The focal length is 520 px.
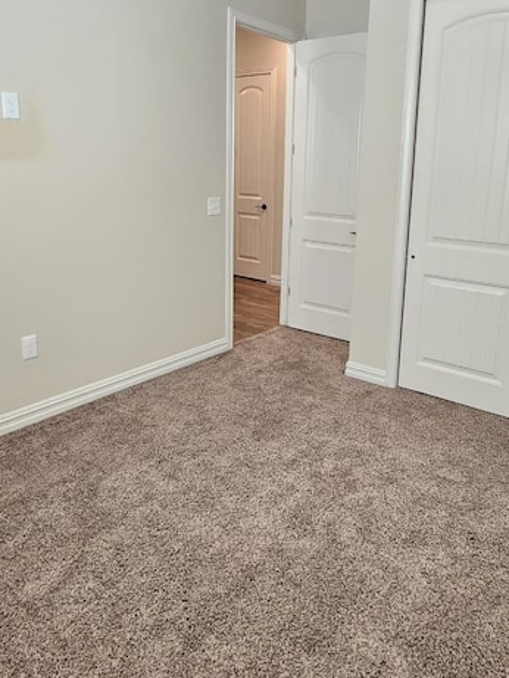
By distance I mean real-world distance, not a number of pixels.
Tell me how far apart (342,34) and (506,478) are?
315 centimetres

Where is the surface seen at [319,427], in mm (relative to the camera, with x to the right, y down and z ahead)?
(354, 441, 2780)

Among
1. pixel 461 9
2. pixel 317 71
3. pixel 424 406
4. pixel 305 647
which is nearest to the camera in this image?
pixel 305 647

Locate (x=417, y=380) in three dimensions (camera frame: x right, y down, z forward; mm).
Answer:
(998, 229, 3148)

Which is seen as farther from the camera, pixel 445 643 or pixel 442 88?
pixel 442 88

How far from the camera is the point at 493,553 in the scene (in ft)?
6.36

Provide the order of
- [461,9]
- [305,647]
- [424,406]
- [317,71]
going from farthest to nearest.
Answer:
[317,71] > [424,406] > [461,9] > [305,647]

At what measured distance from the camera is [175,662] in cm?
158

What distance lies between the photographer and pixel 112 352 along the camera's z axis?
3144 mm

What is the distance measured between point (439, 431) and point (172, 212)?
2.01m

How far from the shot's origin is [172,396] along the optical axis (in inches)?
124

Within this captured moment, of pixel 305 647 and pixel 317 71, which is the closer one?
pixel 305 647

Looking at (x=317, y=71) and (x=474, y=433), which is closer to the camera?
(x=474, y=433)

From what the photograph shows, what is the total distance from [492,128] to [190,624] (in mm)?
2526

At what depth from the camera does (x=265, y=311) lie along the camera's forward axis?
483cm

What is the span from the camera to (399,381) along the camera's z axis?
10.6 ft

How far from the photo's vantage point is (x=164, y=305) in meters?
3.34

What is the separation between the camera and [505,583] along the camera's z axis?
1.82 meters

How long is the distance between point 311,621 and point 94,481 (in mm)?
1122

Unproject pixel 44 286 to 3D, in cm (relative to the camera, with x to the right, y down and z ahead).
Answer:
(-108, -30, 272)

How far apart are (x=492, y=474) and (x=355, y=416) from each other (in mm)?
747

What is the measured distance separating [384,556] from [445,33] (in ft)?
8.26

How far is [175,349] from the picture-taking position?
3507mm
